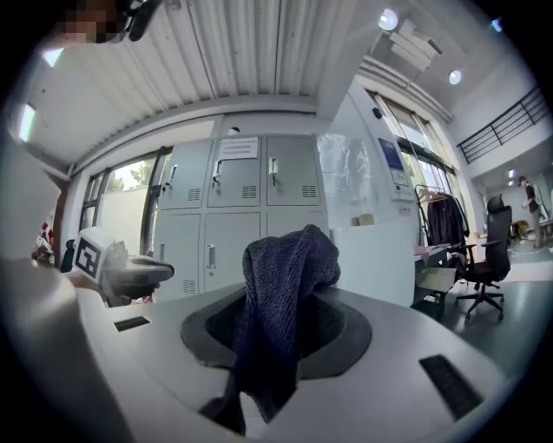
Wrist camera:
From the look of it, the spot at pixel column 281, row 104 is 117.8 centimetres from the camera.
From the spot at pixel column 198, row 148 to the spot at pixel column 281, row 104 it is 114.8 centimetres.
distance from the spot at pixel column 287, row 137 to the spot at pixel column 304, row 275 is roughly 80.5 centimetres
The distance between the lens and the spot at pixel column 198, row 148 is 65.7 centimetres.
Looking at the spot at pixel column 182, row 130 and the spot at pixel column 304, row 275, the camera sits closer to the spot at pixel column 304, row 275.
The camera's distance to the spot at pixel column 287, row 137 comes out to 68.7 centimetres.
